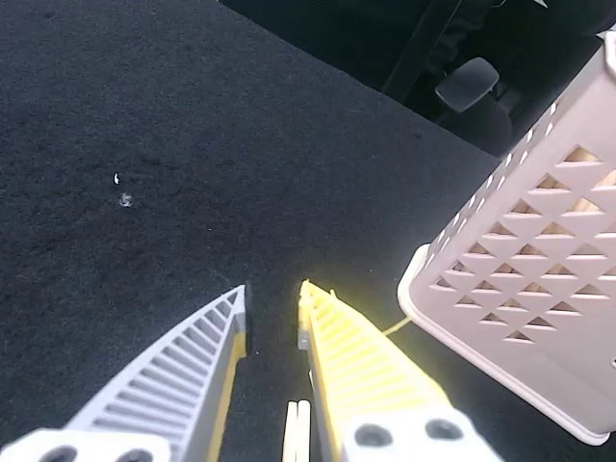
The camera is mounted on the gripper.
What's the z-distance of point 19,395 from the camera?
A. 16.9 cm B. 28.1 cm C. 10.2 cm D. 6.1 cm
A. 16.9 cm
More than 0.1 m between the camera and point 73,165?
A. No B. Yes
B. Yes
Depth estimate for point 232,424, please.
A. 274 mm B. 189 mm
B. 189 mm
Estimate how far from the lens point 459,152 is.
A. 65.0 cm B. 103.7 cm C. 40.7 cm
C. 40.7 cm
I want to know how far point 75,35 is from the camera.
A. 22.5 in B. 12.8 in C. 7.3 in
B. 12.8 in
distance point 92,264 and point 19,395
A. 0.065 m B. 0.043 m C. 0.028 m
A. 0.065 m
